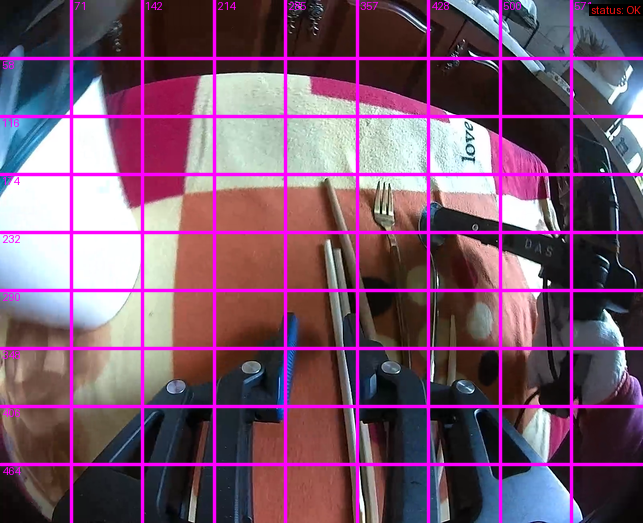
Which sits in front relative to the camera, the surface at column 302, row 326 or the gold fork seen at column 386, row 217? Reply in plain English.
That's the surface at column 302, row 326.
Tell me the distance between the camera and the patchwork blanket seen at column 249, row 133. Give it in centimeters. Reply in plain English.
I'd estimate 16.6 centimetres.
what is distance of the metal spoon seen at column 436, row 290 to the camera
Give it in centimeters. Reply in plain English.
I'd estimate 17.4 centimetres.
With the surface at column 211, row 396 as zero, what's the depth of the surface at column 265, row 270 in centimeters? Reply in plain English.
The surface at column 265, row 270 is 8.4 centimetres farther back.
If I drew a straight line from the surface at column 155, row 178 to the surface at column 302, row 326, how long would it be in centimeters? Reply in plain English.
~14.9 centimetres
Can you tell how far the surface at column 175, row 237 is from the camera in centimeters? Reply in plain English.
The depth is 14.4 centimetres.
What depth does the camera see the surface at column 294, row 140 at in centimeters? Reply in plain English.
Maybe 17.9 centimetres.
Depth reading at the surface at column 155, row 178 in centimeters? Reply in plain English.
Its depth is about 14.6 centimetres.
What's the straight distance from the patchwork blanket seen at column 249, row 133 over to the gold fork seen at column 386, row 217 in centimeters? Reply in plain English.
It's about 12.6 centimetres.
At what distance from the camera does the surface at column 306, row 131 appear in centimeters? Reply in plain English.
It's about 18.0 centimetres away.
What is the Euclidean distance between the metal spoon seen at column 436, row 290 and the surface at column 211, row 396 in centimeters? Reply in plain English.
Looks like 16.7 centimetres.
